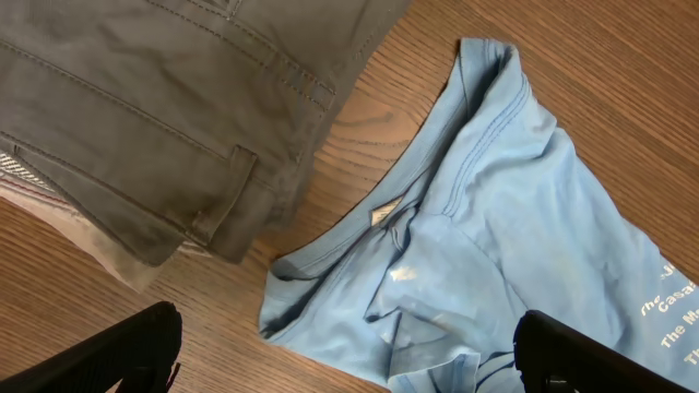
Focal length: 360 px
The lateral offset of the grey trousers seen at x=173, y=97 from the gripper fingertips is 77 mm left.
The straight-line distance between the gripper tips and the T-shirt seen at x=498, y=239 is 188 mm.
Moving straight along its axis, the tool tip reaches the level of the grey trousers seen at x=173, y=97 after 87 mm.
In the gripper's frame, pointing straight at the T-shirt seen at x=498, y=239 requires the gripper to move down.
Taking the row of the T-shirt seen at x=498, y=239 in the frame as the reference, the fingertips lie below it.
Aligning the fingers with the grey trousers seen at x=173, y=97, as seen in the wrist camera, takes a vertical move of 43 mm up.
